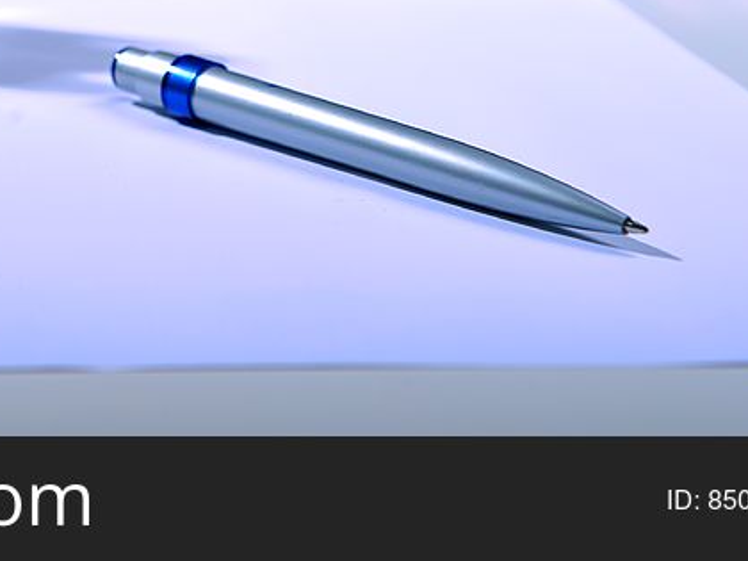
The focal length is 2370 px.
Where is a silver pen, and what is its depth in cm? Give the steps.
Location: (357, 138)
Opposite edges: (111, 63), (645, 228)
Apparent span = √((645 - 111)² + (228 - 63)²) = 559 px
Real span ≈ 13.4 cm
Distance = focal length · real span / apparent span = 2370 · 13.4 / 559 = 56.8 cm
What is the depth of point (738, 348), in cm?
49.0
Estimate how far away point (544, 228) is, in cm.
54.1
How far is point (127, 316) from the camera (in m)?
0.504
